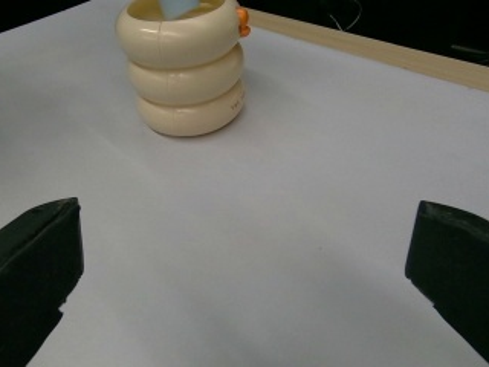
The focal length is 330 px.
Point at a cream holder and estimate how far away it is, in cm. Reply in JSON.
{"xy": [182, 51], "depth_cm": 23.8}
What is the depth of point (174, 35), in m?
0.233
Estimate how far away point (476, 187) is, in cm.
22.9
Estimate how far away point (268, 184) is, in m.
0.251
